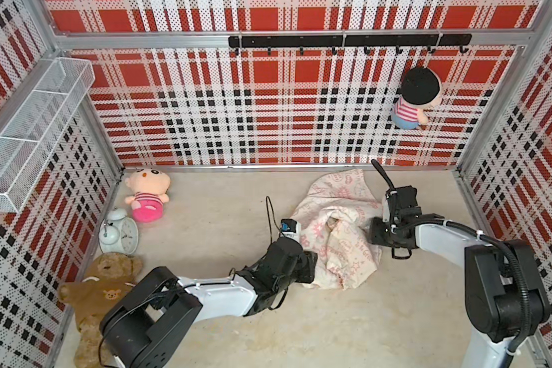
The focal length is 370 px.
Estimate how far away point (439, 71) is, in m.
0.97
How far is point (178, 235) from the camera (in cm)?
106.8
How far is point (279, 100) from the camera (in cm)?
109.4
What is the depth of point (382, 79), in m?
1.03
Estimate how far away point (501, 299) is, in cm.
51.8
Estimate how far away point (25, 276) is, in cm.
82.7
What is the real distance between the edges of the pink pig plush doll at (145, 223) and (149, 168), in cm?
16.7
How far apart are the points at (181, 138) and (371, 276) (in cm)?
72.9
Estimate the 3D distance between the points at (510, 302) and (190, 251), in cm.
75.9
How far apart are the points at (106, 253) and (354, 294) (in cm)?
64.7
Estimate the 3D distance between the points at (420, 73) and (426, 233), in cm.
49.9
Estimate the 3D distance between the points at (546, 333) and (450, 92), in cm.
68.7
